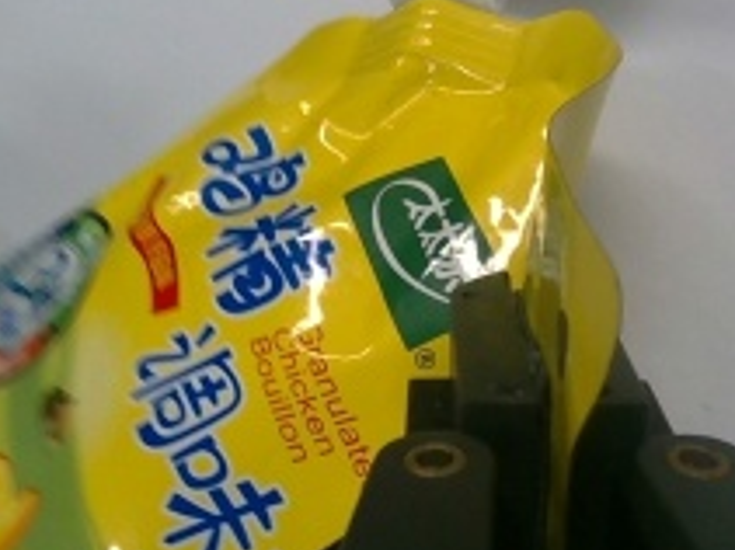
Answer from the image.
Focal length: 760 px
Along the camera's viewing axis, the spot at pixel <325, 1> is 0.193m out.
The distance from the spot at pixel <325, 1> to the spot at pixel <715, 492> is 0.161m.
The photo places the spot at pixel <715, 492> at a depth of 0.064m.
